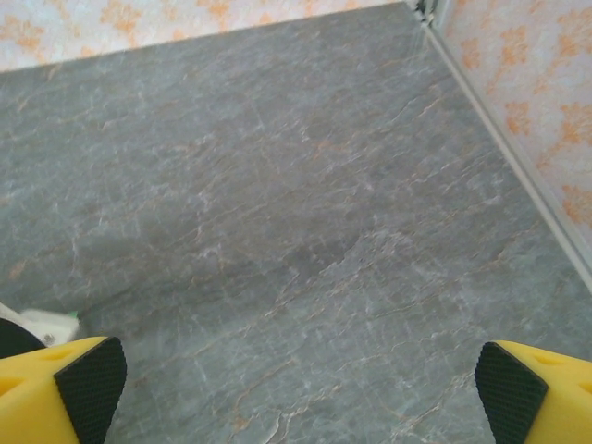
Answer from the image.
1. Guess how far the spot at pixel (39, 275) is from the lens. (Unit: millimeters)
375
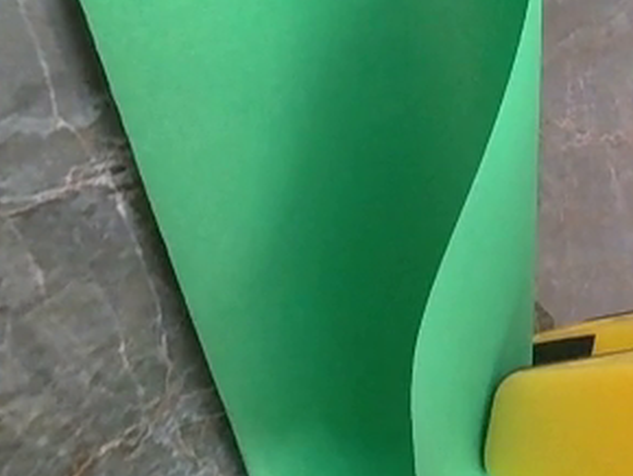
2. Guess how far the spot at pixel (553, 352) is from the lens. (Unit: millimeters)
151
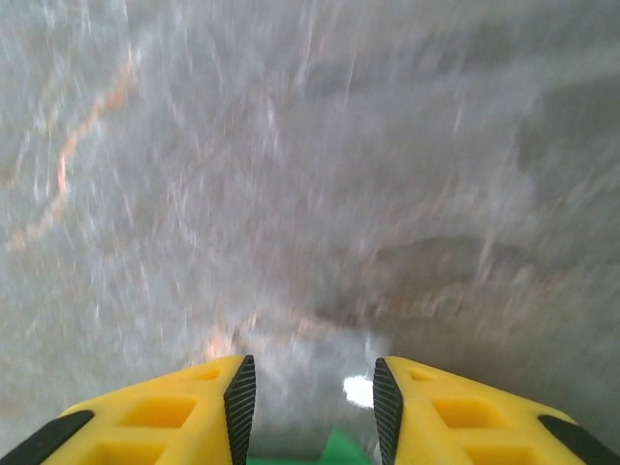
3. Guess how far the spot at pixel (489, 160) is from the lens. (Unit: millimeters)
74
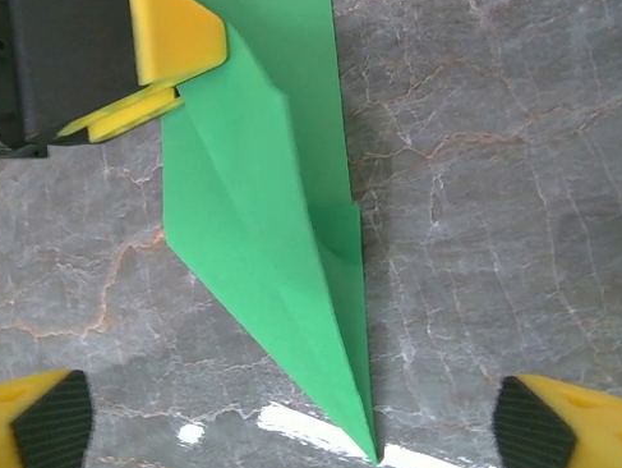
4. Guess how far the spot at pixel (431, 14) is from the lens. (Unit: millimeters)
173
